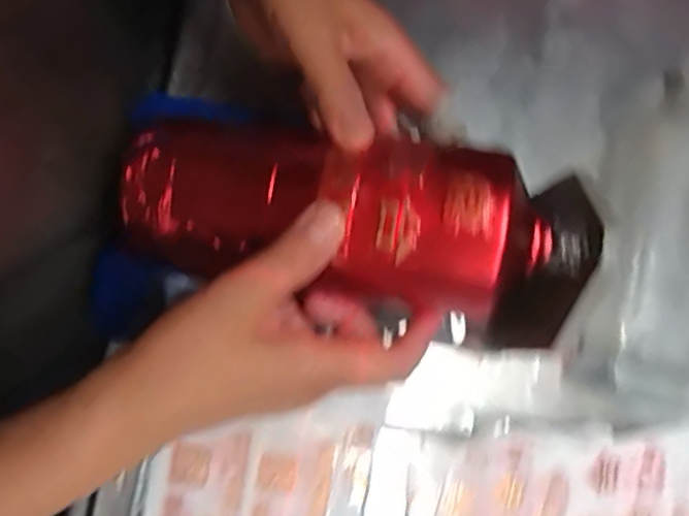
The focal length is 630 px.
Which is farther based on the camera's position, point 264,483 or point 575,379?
point 575,379

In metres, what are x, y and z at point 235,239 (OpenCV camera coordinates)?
(-0.050, -0.008, 0.287)

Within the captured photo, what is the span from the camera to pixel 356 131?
0.282 m

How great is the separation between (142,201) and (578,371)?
0.293 metres

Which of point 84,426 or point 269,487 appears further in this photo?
point 269,487

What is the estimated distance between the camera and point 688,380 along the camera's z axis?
1.270ft

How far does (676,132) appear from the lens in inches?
16.20

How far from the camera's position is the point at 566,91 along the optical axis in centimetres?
43.4

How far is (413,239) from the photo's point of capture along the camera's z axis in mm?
264

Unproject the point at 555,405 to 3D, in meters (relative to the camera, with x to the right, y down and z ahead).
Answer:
(0.137, 0.095, 0.407)

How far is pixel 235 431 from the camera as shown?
1.168 feet

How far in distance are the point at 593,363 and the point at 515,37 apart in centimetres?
23.2

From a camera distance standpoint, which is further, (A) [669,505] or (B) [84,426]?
(A) [669,505]

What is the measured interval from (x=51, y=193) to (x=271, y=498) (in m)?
0.211

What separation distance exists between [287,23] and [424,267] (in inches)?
4.95

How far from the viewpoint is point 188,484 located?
0.364 meters

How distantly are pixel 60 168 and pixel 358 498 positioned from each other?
24.8cm

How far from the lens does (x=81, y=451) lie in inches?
10.15

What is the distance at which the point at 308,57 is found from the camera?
0.281 metres

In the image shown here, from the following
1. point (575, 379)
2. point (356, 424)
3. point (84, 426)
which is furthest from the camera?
point (575, 379)

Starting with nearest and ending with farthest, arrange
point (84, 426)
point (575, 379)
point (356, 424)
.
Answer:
point (84, 426) → point (356, 424) → point (575, 379)

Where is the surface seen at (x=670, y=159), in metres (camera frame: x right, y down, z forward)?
(0.213, -0.064, 0.408)

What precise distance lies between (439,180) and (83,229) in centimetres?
18.2
